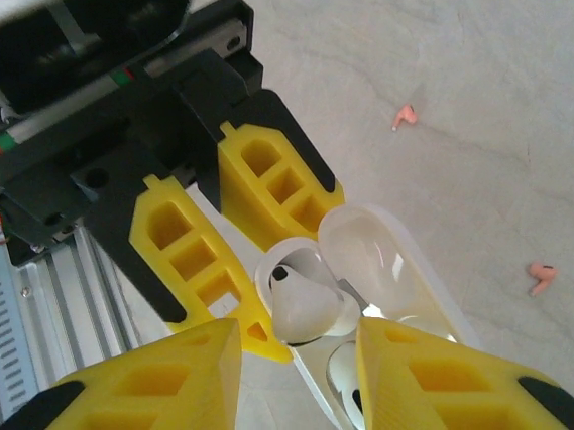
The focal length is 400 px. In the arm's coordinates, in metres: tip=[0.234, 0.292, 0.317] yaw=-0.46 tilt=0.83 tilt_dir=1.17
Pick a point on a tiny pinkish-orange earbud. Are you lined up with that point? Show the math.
Tiny pinkish-orange earbud: pixel (543, 273)
Spot straight below the gripper: (297, 338)
Error right in the picture ~ 0.209 m
Error up in the picture ~ 0.056 m
Picture right, in the arm's axes = (cos(yaw), sin(yaw)) = (cos(-0.46), sin(-0.46)) = (0.896, -0.444)
Picture up, in the arm's axes = (-sin(yaw), cos(yaw)) = (0.444, 0.896)
Move = error right * picture right + error up * picture up = 0.209 * (0.896, -0.444) + 0.056 * (0.444, 0.896) = (0.212, -0.043) m
Goal = tip + move = (0.234, 0.292) + (0.212, -0.043) = (0.446, 0.249) m
Distance to move = sqrt(0.212**2 + (-0.043)**2) = 0.216 m
Lined up (within 0.02 m)? 0.216 >= 0.02, so no
